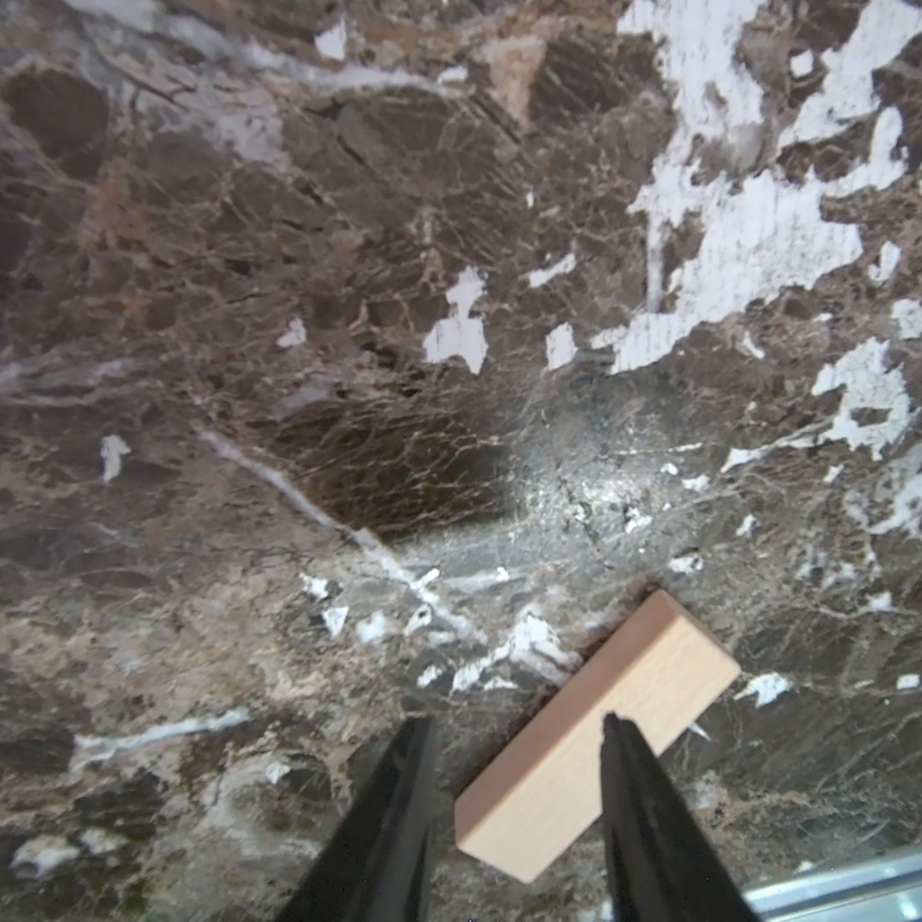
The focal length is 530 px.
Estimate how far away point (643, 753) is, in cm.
8.2
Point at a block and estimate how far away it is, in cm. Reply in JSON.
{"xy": [658, 672], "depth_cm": 14.2}
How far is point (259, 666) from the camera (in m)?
0.137
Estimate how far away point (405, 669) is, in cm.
14.5
